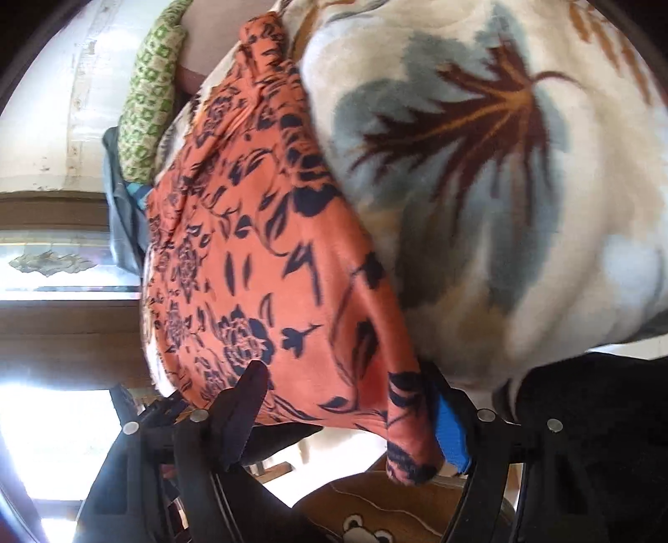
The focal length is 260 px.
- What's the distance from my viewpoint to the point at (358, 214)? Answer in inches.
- 4.0 inches.
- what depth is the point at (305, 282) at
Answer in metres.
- 0.132 metres.
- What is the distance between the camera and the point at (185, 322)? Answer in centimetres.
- 28.0 centimetres.
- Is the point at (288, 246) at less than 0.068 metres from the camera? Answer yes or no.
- No.
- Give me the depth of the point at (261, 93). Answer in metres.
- 0.179 metres.
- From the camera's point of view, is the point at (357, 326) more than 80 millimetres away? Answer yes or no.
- Yes.
